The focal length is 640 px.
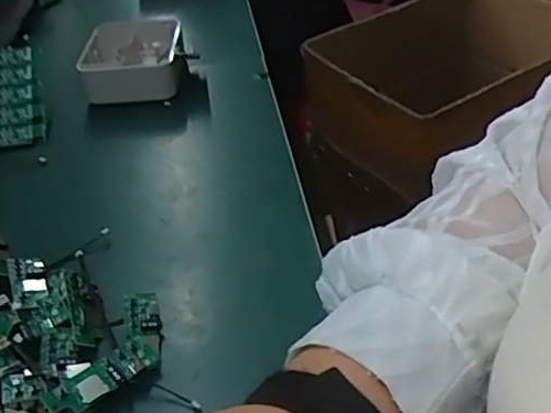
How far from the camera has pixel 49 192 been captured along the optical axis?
1.820ft

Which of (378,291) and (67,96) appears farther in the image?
(67,96)

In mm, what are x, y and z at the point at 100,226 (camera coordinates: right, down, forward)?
(-138, 16, 505)

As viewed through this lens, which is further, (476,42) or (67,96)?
(476,42)

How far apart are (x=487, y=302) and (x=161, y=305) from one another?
22.9 cm

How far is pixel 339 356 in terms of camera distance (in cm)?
26.9

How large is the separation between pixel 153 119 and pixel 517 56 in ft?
2.30

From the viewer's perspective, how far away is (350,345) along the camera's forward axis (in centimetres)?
27.3

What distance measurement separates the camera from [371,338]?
275 millimetres

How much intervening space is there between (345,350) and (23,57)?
531 millimetres

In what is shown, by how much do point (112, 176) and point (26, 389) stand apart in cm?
22.5

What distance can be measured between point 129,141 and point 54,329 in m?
0.25

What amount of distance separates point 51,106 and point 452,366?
0.51 metres

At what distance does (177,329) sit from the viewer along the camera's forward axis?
434 millimetres

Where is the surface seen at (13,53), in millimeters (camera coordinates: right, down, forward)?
(-270, -158, 664)

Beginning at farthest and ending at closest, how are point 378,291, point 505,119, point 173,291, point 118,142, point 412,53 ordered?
point 412,53 → point 118,142 → point 173,291 → point 505,119 → point 378,291

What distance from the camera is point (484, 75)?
1.08 m

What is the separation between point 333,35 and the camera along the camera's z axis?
34.57 inches

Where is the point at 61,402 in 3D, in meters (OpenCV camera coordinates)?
(-0.123, 0.112, 0.364)

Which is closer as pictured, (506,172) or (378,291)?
(378,291)

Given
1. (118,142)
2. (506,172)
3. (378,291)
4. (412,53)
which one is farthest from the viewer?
(412,53)

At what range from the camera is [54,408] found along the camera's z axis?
14.31 inches

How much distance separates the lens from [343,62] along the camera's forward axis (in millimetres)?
921
